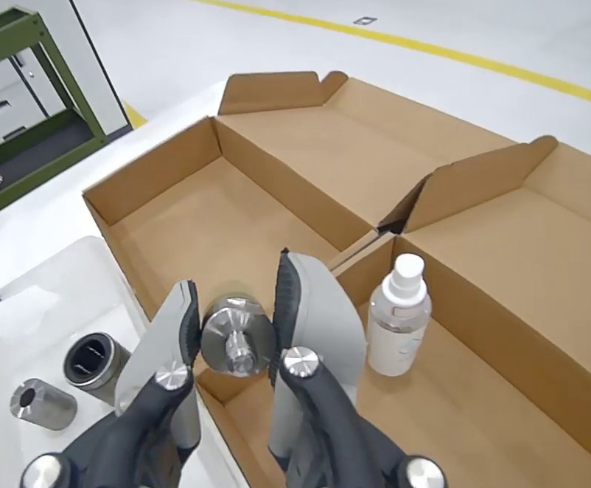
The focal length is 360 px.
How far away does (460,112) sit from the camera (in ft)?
5.175

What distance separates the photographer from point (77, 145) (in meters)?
1.033

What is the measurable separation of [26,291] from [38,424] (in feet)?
0.434

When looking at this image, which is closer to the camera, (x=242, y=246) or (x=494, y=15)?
(x=242, y=246)

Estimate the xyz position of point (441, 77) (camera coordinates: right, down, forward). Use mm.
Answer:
(673, -780, 1811)

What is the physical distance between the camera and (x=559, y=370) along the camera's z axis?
0.243 metres

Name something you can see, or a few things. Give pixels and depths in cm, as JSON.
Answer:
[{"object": "spray bottle", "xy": [399, 320], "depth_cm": 23.2}]

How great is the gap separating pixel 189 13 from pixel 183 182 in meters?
3.462

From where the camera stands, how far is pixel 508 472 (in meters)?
0.249

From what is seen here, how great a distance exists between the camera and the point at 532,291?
10.99 inches

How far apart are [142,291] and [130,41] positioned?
136.84 inches

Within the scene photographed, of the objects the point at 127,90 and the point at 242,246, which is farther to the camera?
the point at 127,90

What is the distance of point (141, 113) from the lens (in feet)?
6.908

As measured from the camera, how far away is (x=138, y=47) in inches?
114.68

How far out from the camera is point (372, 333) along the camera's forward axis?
0.265 meters

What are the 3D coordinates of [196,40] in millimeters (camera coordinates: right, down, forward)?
(-773, -1549, 2752)

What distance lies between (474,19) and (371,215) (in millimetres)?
2467

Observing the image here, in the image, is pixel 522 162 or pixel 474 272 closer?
pixel 474 272
